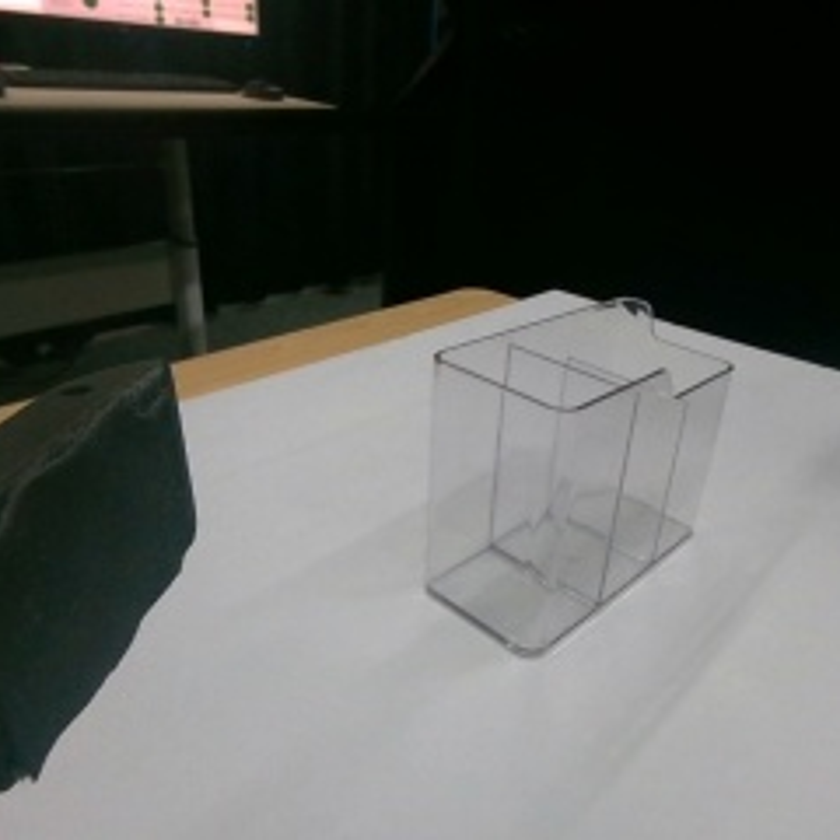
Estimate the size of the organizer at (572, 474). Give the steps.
Real size ≈ 13.7 cm
Edges: (571, 626), (586, 305)
Apparent size = √((586 − 571)² + (626 − 305)²) = 321 px
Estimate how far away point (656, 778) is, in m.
0.23
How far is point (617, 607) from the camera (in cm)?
30.8
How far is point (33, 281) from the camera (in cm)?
151.3
